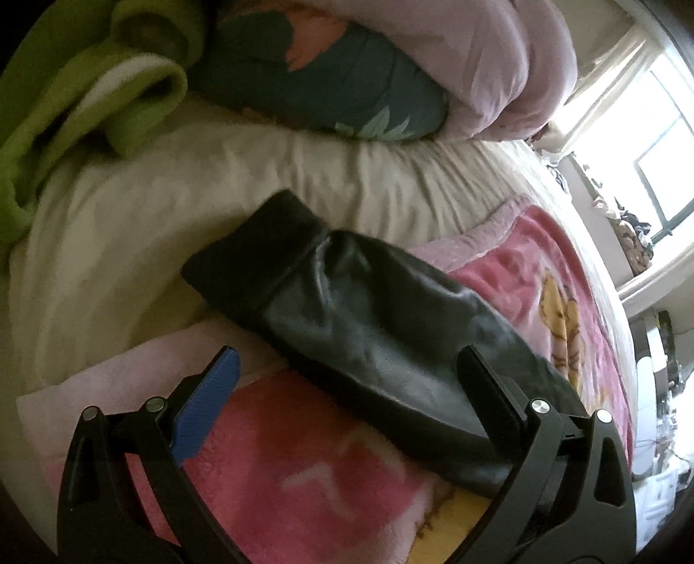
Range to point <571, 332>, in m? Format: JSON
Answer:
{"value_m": 0.329}
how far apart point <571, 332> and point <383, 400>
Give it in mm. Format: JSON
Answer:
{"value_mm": 413}
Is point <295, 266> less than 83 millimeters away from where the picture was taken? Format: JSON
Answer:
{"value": false}
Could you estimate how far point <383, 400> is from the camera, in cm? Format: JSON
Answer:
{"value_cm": 13.7}
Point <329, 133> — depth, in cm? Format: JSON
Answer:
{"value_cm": 30.6}
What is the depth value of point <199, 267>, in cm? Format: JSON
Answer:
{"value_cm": 13.0}
